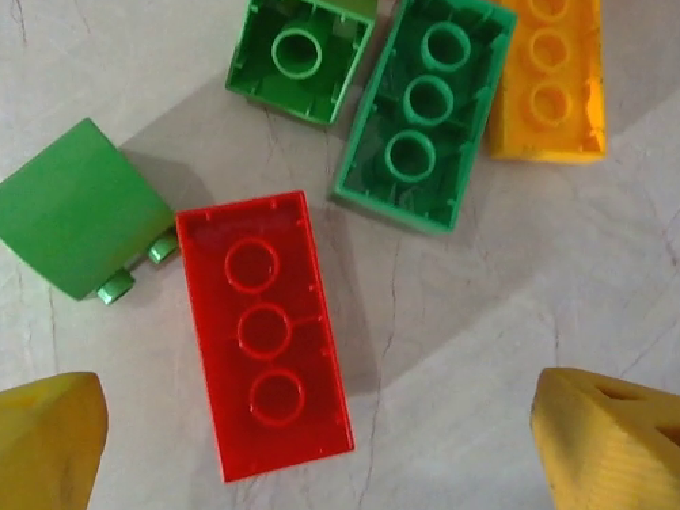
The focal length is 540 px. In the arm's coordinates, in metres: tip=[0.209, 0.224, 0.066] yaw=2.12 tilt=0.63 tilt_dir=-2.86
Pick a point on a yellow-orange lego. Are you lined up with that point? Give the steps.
Yellow-orange lego: at (549, 105)
Spot straight below the gripper: (292, 369)
Error right in the picture ≈ 0.077 m
Error up in the picture ≈ 0.070 m
Picture right, in the arm's axes = (cos(yaw), sin(yaw)) = (cos(2.12), sin(2.12)) = (-0.522, 0.853)
Picture up, in the arm's axes = (-sin(yaw), cos(yaw)) = (-0.853, -0.522)
Move = error right × picture right + error up × picture up = 0.077 × (-0.522, 0.853) + 0.070 × (-0.853, -0.522) = (-0.100, 0.029) m
New position = tip + move = (0.209, 0.224) + (-0.100, 0.029) = (0.109, 0.253) m
Length of the move = √((-0.100)² + 0.029²) = 0.104 m
Lined up (within 0.02 m)? 0.104 ≥ 0.02, so no
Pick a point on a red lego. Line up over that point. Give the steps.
Red lego: at (255, 288)
Spot straight below the gripper: (292, 369)
Error right in the picture ≈ -0.009 m
Error up in the picture ≈ 0.020 m
Picture right, in the arm's axes = (cos(yaw), sin(yaw)) = (cos(2.12), sin(2.12)) = (-0.522, 0.853)
Picture up, in the arm's axes = (-sin(yaw), cos(yaw)) = (-0.853, -0.522)
Move = error right × picture right + error up × picture up = -0.009 × (-0.522, 0.853) + 0.020 × (-0.853, -0.522) = (-0.012, -0.018) m
New position = tip + move = (0.209, 0.224) + (-0.012, -0.018) = (0.197, 0.206) m
Length of the move = √((-0.012)² + (-0.018)²) = 0.022 m
Lined up before moving (within 0.02 m)? 0.022 ≥ 0.02, so no
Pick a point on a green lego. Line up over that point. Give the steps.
Green lego: at (310, 19)
Spot straight below the gripper: (292, 369)
Error right in the picture ≈ 0.005 m
Error up in the picture ≈ 0.088 m
Picture right, in the arm's axes = (cos(yaw), sin(yaw)) = (cos(2.12), sin(2.12)) = (-0.522, 0.853)
Picture up, in the arm's axes = (-sin(yaw), cos(yaw)) = (-0.853, -0.522)
Move = error right × picture right + error up × picture up = 0.005 × (-0.522, 0.853) + 0.088 × (-0.853, -0.522) = (-0.078, -0.042) m
New position = tip + move = (0.209, 0.224) + (-0.078, -0.042) = (0.131, 0.182) m
Length of the move = √((-0.078)² + (-0.042)²) = 0.089 m
Lined up before moving (within 0.02 m)? 0.089 ≥ 0.02, so no
